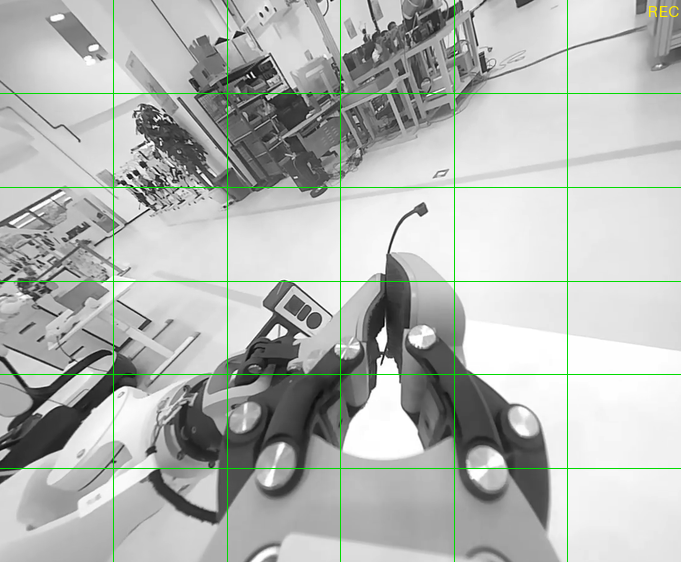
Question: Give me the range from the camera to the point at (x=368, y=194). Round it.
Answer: That's 283cm.

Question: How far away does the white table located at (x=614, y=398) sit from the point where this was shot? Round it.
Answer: The depth is 30cm.

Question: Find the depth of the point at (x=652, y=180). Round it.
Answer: That's 113cm.

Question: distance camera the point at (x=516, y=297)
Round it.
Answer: Maybe 116cm.

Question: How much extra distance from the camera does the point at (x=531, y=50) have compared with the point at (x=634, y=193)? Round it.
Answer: The point at (x=531, y=50) sits 201cm further back.

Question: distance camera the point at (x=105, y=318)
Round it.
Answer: Depth: 229cm.

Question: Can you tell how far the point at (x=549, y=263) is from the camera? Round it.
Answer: 117cm.

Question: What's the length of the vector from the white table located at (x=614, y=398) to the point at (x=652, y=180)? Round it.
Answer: It comes to 163cm.

